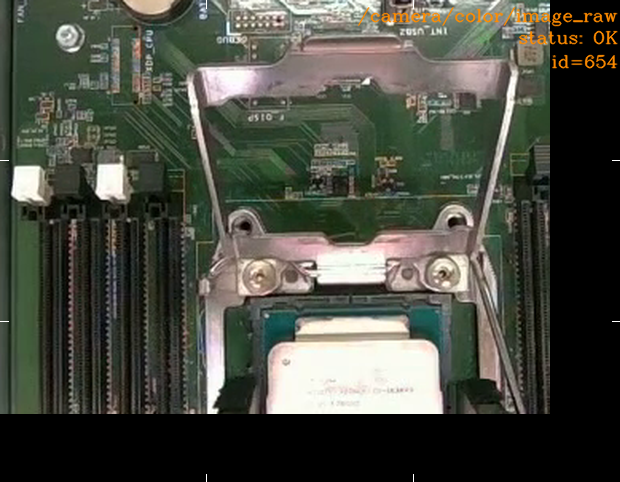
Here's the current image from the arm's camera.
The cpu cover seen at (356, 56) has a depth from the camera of 109 mm.
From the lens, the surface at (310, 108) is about 167 mm away.
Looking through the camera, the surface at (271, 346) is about 163 mm away.
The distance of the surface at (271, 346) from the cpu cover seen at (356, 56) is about 82 mm.
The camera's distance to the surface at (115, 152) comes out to 171 mm.
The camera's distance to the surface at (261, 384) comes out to 162 mm.
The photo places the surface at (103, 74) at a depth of 172 mm.
